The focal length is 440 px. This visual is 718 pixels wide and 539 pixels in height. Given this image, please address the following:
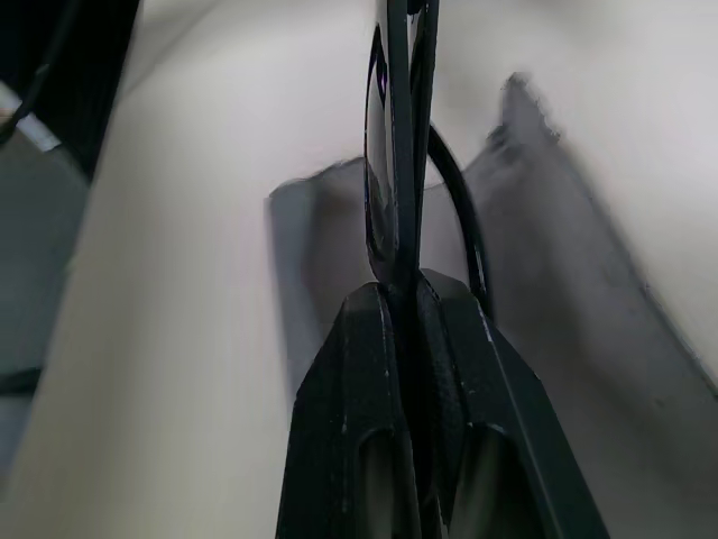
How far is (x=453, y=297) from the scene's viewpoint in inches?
2.90

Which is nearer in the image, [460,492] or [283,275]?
[460,492]

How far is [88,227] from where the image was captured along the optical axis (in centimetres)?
22.8

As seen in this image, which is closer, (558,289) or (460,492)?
(460,492)

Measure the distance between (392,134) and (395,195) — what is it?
11mm

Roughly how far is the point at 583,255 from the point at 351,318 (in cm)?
12.1

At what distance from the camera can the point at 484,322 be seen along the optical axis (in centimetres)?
6.8

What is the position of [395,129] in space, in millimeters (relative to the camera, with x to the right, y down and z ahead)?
(7, -24, 76)

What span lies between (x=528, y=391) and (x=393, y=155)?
4.4cm

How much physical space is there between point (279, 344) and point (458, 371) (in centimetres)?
11.0

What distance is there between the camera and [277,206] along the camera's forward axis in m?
0.20

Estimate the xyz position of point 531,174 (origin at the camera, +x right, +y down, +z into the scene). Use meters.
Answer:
(0.073, -0.039, 0.182)

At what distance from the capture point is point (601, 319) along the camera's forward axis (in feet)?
0.48

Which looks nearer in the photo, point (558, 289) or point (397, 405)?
point (397, 405)

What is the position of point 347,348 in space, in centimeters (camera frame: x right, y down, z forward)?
(-0.1, 1.2, 6.7)

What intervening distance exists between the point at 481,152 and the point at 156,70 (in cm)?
22.7

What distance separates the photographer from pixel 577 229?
165mm

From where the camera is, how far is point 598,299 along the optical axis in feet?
0.49

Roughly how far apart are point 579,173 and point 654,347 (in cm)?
7.5

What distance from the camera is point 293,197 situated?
7.88 inches

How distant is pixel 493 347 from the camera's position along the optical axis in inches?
2.55
